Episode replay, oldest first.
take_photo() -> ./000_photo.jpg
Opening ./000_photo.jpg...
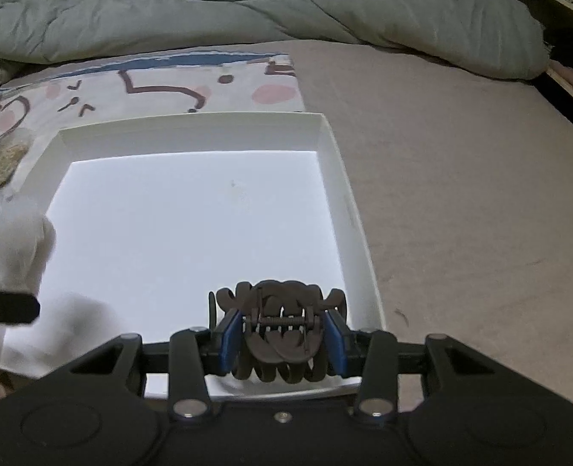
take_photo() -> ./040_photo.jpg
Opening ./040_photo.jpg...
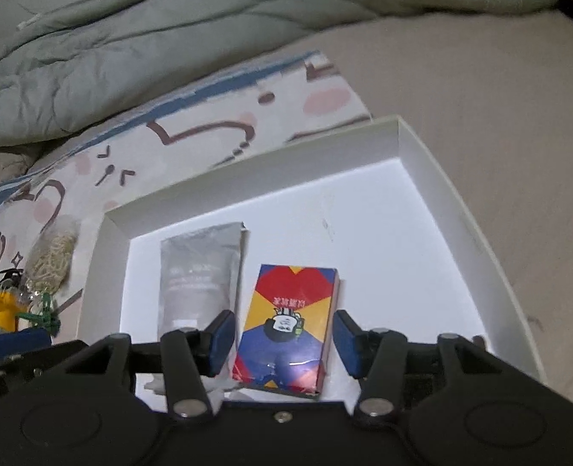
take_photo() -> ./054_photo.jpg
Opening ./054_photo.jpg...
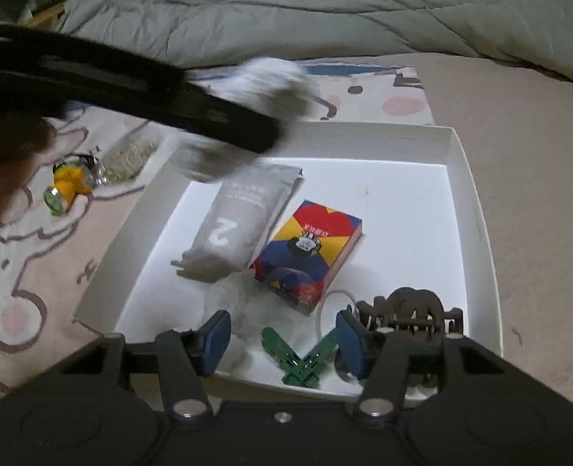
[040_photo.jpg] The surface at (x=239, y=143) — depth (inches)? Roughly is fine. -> 15in or so.
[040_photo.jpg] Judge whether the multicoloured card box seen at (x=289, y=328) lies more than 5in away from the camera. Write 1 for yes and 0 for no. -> 1
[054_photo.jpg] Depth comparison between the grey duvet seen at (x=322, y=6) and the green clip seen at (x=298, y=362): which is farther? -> The grey duvet is further away.
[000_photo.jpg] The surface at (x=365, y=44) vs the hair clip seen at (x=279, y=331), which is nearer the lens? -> The hair clip seen at (x=279, y=331) is nearer.
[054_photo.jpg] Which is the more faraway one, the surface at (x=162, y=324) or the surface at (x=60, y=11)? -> My answer is the surface at (x=60, y=11).
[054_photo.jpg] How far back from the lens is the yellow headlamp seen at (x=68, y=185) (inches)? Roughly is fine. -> Around 15in.
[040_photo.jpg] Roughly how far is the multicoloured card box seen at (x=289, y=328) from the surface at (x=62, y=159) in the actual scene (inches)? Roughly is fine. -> Close to 24in.
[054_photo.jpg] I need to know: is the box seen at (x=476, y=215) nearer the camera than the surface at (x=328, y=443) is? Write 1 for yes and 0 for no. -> 0
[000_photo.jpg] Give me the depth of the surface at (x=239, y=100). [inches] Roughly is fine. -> Roughly 17in from the viewpoint.
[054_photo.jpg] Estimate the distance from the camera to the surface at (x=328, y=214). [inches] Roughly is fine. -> It's roughly 11in from the lens.
